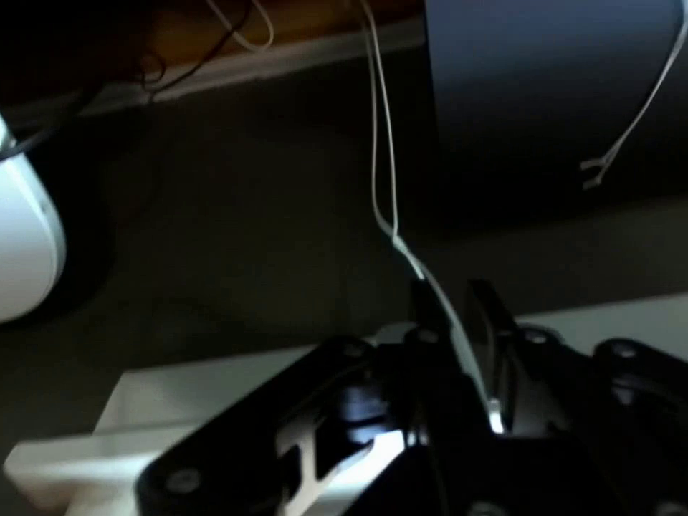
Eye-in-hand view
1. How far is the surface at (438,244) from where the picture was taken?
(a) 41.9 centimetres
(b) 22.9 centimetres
(a) 41.9 centimetres
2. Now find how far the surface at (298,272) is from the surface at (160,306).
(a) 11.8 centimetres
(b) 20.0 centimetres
(a) 11.8 centimetres
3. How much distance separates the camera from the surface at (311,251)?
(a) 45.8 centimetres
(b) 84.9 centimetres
(a) 45.8 centimetres
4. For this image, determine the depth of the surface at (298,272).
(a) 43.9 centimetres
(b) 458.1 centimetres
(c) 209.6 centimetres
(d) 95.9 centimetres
(a) 43.9 centimetres
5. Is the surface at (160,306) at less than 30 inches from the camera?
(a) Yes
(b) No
(a) Yes
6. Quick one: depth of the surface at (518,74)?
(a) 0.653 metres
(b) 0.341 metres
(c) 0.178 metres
(b) 0.341 metres
